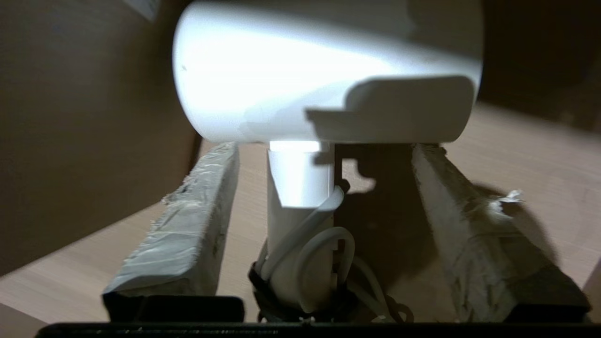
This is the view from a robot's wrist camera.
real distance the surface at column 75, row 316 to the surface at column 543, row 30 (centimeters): 38.2
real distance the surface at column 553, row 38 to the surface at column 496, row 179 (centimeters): 8.4
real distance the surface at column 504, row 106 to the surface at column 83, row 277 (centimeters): 32.4
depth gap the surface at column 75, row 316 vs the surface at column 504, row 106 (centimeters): 6.7
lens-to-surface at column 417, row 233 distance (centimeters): 19.8
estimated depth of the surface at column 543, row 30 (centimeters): 16.7
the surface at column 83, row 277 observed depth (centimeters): 23.9
